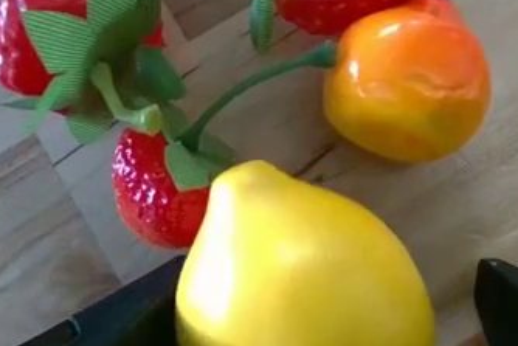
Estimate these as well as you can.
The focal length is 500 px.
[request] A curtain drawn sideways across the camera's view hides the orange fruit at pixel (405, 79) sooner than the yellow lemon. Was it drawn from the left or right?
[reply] right
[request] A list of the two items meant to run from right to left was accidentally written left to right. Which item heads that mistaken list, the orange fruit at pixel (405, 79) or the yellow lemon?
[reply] the yellow lemon
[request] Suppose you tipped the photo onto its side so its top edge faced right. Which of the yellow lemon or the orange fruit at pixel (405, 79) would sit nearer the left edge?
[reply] the yellow lemon
